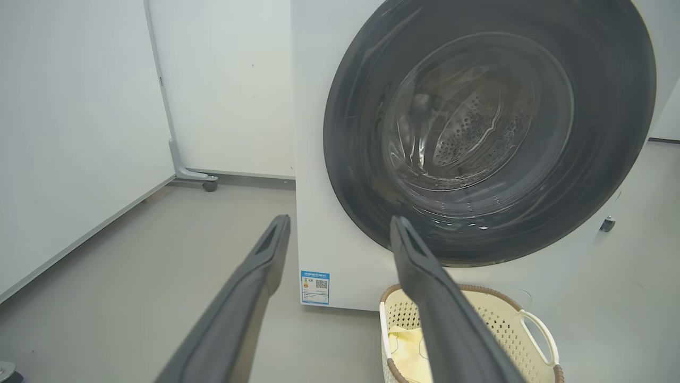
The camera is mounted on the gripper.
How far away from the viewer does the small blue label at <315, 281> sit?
58.1 centimeters
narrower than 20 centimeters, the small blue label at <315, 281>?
Yes
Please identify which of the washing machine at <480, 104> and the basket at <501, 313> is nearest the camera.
The washing machine
